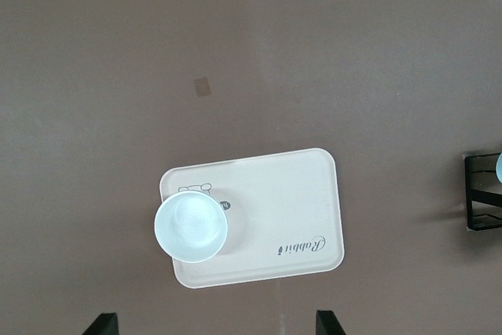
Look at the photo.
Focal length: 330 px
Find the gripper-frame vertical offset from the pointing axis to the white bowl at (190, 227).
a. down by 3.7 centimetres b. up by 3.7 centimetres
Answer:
a.
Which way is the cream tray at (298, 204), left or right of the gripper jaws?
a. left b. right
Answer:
b.
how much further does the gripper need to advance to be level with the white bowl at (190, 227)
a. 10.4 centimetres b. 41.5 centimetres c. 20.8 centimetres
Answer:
b.
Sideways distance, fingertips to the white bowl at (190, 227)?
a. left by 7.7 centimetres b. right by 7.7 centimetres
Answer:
a.
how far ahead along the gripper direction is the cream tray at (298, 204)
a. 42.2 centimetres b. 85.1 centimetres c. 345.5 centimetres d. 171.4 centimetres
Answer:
a.
